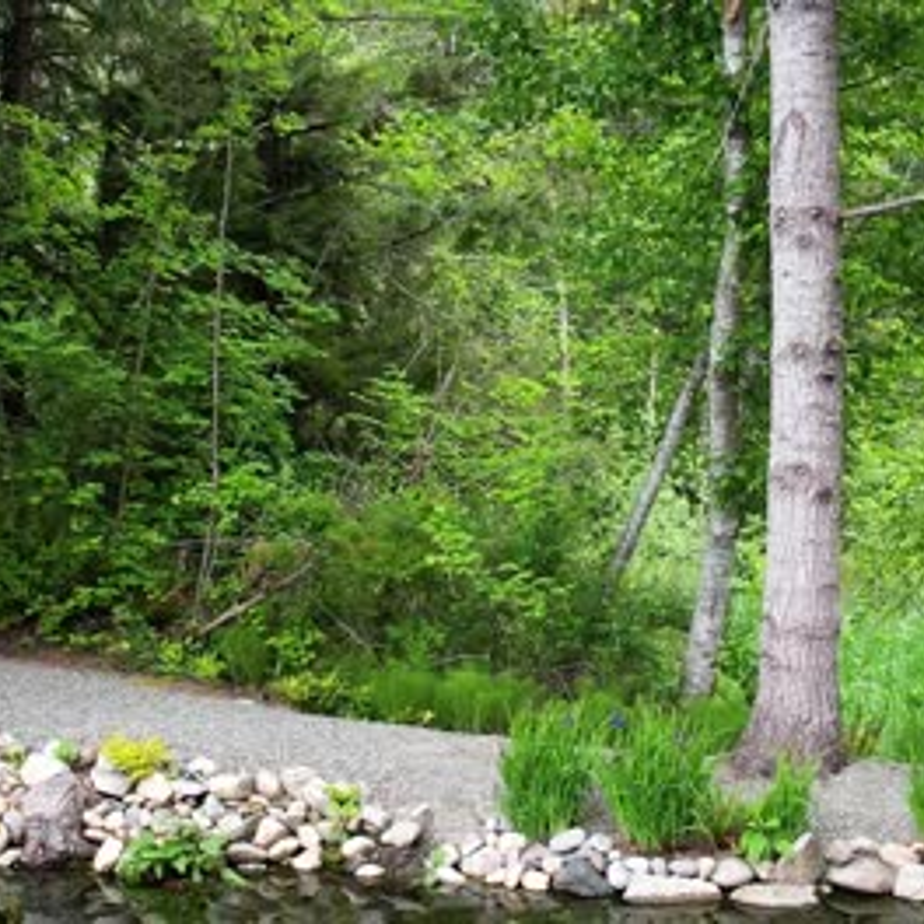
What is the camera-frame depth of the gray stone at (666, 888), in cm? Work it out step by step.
Edge pixels: (622, 891), (721, 891)
Real size parallel to the image plane ~ 35.5 cm
Size in the image = 721 - 622 = 99 px
Focal length ~ 1400 px
Distance from the camera = focal length * real size / size in the image = 1400 * 35.5 / 99 = 502.0 cm
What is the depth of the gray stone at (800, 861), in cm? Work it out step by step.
Edge pixels: (771, 871), (823, 871)
Real size parallel to the image plane ~ 19.3 cm
Size in the image = 823 - 771 = 52 px
Distance from the camera = focal length * real size / size in the image = 1400 * 19.3 / 52 = 519.6 cm
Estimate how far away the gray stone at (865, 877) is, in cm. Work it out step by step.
Edge pixels: (827, 870), (894, 879)
Real size parallel to the image plane ~ 24.9 cm
Size in the image = sqrt((894 - 827)**2 + (879 - 870)**2) = 68 px
Distance from the camera = focal length * real size / size in the image = 1400 * 24.9 / 68 = 512.6 cm
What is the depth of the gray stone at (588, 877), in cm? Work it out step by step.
Edge pixels: (551, 881), (625, 881)
Real size parallel to the image plane ~ 27.4 cm
Size in the image = 625 - 551 = 74 px
Distance from the camera = focal length * real size / size in the image = 1400 * 27.4 / 74 = 518.4 cm
